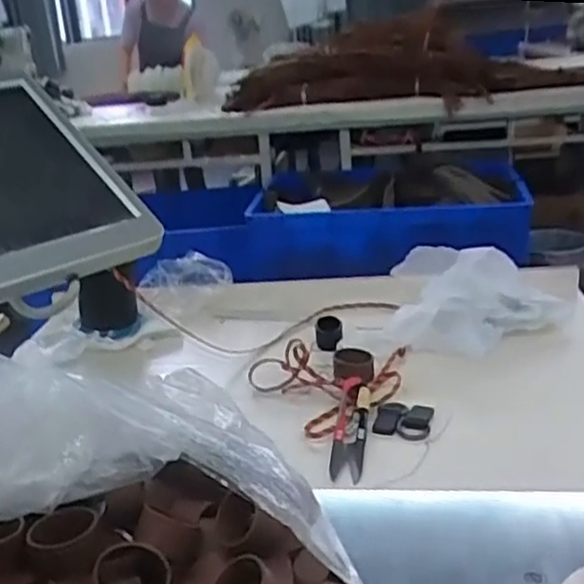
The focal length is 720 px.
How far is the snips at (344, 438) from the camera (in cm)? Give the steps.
Endpoints: (351, 377), (337, 480)
Actual size ≈ 7.3 cm
Apparent size = √((351 - 337)² + (480 - 377)²) = 104 px
Depth = focal length · actual size / apparent size = 720 · 7.3 / 104 = 50.5 cm
